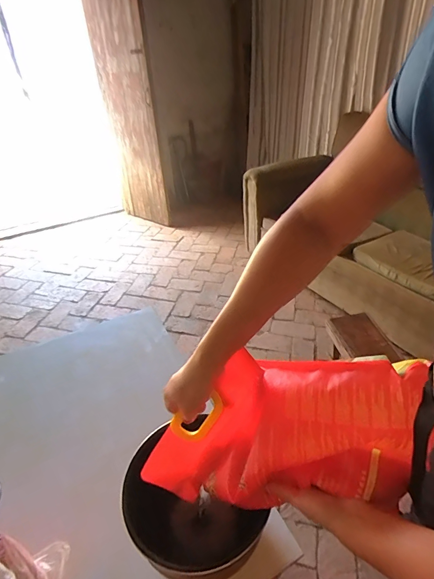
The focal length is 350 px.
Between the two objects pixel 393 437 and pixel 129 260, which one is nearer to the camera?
pixel 393 437

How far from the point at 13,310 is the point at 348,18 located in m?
2.752

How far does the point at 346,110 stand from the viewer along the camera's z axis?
2326 mm

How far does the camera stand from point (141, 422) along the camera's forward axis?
33.67 inches

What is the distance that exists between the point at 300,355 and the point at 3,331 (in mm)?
1694

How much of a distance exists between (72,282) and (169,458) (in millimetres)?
2155

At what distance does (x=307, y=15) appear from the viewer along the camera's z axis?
2.282m

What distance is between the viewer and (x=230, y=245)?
2.836 meters

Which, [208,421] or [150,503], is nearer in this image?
[208,421]

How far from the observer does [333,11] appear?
214.1 centimetres

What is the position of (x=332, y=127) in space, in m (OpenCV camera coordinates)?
(0.842, -1.177, 2.454)

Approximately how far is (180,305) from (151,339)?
1054 mm

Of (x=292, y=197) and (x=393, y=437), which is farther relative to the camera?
(x=292, y=197)

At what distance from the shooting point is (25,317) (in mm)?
2102

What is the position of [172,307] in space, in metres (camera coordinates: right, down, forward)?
(-0.269, 0.107, 2.115)

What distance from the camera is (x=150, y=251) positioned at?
8.881ft

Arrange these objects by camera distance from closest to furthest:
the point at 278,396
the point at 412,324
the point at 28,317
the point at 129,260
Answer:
the point at 278,396
the point at 412,324
the point at 28,317
the point at 129,260

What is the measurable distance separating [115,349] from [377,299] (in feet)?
4.219

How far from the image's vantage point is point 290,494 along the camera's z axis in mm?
467

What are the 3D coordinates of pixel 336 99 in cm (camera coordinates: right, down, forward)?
(82.5, -130.8, 232.6)

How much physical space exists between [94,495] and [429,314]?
1375 millimetres

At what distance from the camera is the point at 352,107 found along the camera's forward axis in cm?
228.8

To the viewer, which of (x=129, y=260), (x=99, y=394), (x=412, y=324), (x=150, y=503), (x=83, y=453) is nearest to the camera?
(x=150, y=503)
